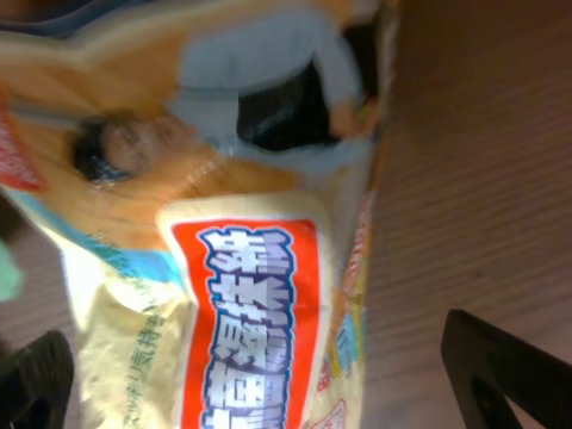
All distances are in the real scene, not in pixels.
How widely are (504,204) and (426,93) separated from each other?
0.189 feet

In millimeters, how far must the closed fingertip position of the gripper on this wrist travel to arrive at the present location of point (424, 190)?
97

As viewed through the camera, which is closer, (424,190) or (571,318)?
(424,190)

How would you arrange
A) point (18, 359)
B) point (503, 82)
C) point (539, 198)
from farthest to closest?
point (539, 198)
point (503, 82)
point (18, 359)

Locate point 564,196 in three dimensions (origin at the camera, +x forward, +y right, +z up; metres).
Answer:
(0.165, 0.109, 0.007)

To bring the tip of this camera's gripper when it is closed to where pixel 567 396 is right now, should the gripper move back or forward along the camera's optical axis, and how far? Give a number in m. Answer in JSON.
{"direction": "back", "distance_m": 0.029}

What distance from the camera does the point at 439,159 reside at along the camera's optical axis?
0.492 ft

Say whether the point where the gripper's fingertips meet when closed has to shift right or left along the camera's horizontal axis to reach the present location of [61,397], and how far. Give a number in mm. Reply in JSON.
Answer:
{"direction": "left", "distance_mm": 43}

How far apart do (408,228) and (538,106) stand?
0.062 m

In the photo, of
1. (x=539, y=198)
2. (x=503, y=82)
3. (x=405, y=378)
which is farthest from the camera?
(x=405, y=378)

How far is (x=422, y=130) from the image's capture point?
14.5cm

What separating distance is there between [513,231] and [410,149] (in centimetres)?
6.0

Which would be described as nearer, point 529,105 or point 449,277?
point 529,105

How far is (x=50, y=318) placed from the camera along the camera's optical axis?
5.83 inches

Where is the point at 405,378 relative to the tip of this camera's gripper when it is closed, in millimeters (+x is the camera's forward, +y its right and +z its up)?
(95, 66, -43)

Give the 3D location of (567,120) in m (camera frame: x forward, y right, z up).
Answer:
(0.153, 0.103, 0.034)

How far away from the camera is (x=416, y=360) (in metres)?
0.186

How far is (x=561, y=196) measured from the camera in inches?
6.47

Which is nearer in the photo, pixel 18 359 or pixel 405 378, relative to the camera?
pixel 18 359

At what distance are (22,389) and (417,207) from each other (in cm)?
13.9

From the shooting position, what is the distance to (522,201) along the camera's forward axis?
16.3 cm

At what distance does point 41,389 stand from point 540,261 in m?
0.188

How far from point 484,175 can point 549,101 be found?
3.3 centimetres

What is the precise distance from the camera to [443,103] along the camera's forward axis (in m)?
0.142

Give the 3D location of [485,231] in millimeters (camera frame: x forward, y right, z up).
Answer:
(165, 80, -7)

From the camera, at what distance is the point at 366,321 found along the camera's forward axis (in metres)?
0.173

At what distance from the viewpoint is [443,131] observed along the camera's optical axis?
5.75 inches
